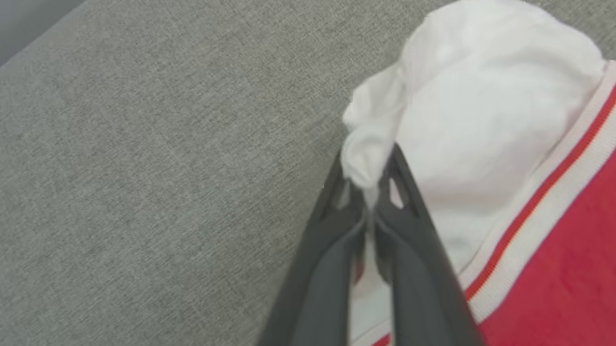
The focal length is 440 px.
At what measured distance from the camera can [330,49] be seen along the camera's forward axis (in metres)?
0.183

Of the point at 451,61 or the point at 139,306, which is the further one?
the point at 139,306

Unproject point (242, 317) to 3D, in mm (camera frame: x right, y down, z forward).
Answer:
(-25, 55, 178)

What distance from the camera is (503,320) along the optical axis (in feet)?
0.513

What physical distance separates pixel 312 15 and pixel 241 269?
0.366 ft

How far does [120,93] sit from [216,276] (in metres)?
0.095

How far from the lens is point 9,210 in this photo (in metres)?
0.209

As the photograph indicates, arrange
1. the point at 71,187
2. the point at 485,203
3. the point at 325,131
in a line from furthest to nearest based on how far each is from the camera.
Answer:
the point at 71,187, the point at 325,131, the point at 485,203

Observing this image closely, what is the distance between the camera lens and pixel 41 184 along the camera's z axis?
20.7 centimetres

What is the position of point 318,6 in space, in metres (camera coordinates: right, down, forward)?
(0.005, -0.075, 0.188)

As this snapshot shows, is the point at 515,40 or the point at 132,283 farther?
the point at 132,283

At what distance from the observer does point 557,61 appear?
138mm

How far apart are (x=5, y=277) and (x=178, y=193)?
0.283 feet

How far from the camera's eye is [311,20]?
188 millimetres

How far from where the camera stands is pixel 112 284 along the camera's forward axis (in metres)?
0.192

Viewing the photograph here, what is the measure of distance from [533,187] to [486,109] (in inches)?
1.70

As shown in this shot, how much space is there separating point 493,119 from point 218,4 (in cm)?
13.7

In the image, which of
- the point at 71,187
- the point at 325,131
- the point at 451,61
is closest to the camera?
the point at 451,61

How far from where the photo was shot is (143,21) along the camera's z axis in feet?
0.694

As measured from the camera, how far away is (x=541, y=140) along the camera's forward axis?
14.7 centimetres

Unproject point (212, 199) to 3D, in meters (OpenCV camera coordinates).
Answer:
(-0.039, 0.010, 0.186)

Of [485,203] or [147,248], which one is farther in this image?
[147,248]

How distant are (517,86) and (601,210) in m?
0.060
